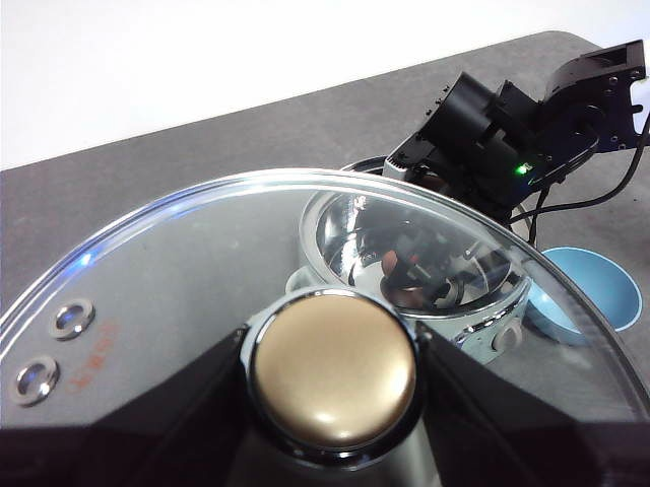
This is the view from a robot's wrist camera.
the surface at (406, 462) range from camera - 11 centimetres
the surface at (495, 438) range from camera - 8 centimetres
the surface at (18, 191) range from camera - 75 centimetres
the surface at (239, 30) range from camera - 80 centimetres
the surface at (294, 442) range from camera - 9 centimetres
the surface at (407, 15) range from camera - 92 centimetres
